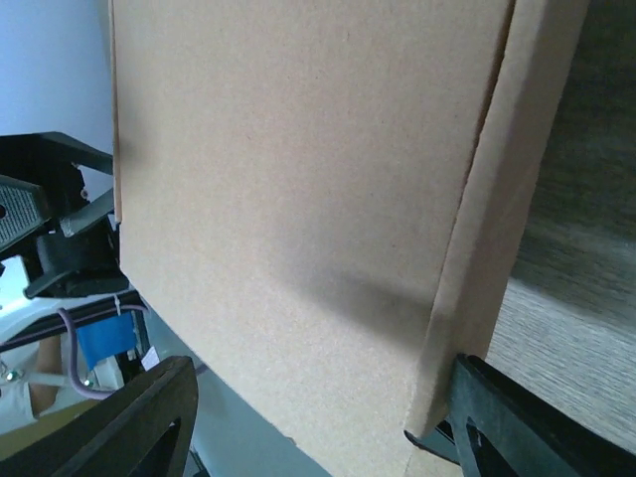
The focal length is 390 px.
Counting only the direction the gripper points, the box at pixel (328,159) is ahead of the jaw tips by 3.1 centimetres.
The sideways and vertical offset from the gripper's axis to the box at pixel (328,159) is 0.1 centimetres right and 4.7 centimetres up.
